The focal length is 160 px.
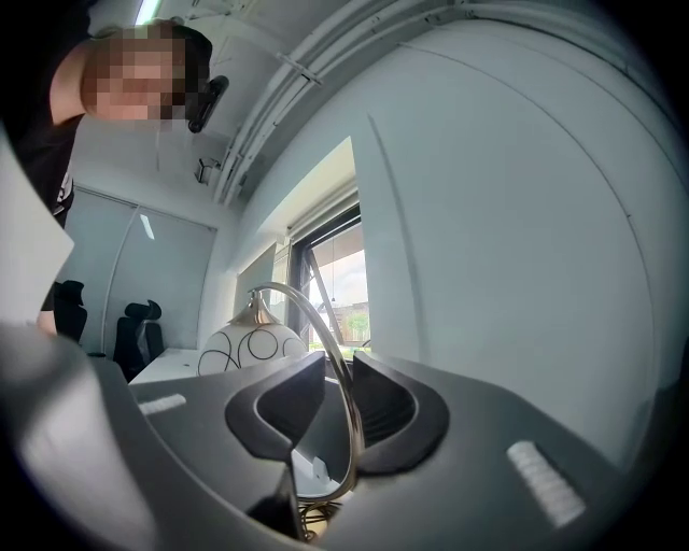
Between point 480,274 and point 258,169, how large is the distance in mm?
2635

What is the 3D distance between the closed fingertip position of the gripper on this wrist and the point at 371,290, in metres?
0.230

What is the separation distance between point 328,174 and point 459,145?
0.567m

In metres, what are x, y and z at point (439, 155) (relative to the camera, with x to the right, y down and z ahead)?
(0.215, -0.263, 0.290)

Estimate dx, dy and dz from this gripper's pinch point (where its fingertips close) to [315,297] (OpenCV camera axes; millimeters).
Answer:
(-164, 100, 845)

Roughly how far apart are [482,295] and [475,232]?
0.105 meters

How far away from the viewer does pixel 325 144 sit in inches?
25.57

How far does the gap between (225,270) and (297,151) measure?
5.532 ft

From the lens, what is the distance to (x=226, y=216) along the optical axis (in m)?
1.930

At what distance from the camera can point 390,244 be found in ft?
1.078

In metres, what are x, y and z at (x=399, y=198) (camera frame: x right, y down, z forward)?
(0.125, -0.166, 0.339)

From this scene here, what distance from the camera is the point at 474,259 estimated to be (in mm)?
223

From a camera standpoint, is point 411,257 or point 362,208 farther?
point 362,208

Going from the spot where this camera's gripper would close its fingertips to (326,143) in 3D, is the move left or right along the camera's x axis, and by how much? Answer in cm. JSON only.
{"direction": "left", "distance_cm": 7.7}

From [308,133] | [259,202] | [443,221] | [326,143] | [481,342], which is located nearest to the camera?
[481,342]

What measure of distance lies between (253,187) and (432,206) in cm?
273.3

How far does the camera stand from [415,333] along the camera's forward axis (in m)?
0.258

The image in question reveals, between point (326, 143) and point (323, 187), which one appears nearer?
point (326, 143)

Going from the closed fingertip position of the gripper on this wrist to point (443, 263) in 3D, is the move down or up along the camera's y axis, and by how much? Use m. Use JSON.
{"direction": "up", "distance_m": 0.068}

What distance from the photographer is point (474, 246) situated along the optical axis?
0.741ft

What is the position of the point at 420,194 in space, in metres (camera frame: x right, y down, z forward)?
(0.161, -0.166, 0.309)

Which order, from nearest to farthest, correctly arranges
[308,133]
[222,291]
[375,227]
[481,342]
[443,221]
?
[481,342], [443,221], [375,227], [308,133], [222,291]

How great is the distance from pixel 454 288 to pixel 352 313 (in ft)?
1.778

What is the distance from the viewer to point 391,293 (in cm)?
30.2

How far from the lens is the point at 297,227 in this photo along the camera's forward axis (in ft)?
3.256

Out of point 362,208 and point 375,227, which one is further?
point 362,208

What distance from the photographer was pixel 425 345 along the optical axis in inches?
9.51
